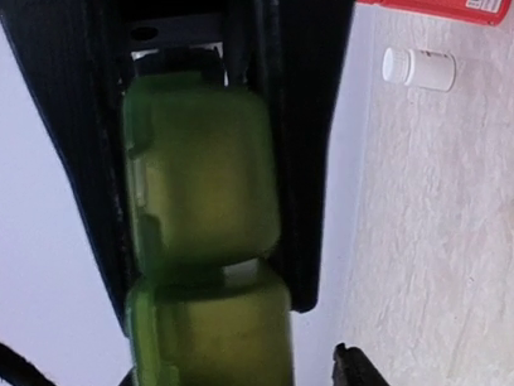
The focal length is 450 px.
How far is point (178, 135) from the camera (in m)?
0.065
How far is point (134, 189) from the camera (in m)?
0.065
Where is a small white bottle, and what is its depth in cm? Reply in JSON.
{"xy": [405, 66], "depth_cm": 34.7}
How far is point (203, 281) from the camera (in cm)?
6.6
